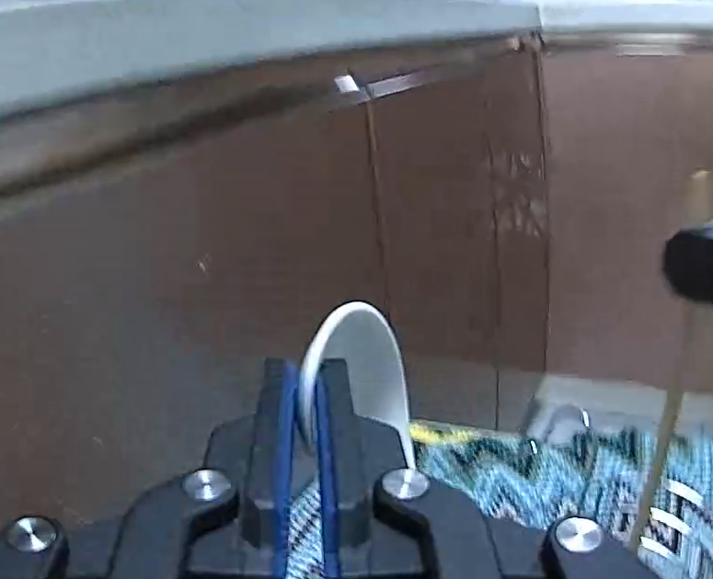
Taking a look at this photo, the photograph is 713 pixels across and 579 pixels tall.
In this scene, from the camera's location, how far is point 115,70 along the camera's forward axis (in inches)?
8.47

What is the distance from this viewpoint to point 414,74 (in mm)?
471

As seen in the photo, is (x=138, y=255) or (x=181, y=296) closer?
(x=138, y=255)

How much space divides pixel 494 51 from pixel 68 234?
24.05 inches

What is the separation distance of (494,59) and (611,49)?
289mm

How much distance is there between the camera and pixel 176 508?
77mm

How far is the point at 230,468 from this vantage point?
88mm

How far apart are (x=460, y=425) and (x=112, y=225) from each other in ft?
1.813

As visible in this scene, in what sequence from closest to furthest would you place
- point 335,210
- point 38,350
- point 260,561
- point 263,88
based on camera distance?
point 260,561 < point 38,350 < point 263,88 < point 335,210

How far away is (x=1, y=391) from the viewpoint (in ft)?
0.643

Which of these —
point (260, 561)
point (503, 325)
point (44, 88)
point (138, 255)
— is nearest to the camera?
point (260, 561)

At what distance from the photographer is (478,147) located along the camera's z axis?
0.630 meters

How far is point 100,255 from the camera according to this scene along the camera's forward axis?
23.2cm

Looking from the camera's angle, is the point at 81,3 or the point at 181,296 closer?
the point at 81,3

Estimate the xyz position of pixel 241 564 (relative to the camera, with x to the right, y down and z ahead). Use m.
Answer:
(-0.015, 0.039, 0.072)

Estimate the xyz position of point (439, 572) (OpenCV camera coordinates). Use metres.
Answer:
(0.011, 0.037, 0.066)

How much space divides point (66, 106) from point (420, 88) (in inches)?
13.83

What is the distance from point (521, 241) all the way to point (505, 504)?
54.0 cm

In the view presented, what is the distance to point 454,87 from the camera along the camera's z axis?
554 millimetres

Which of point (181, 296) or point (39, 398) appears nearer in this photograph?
point (39, 398)

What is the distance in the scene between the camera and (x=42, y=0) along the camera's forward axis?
18.1 centimetres

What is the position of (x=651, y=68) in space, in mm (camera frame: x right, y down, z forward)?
(487, -340, 774)

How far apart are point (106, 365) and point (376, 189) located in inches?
10.23
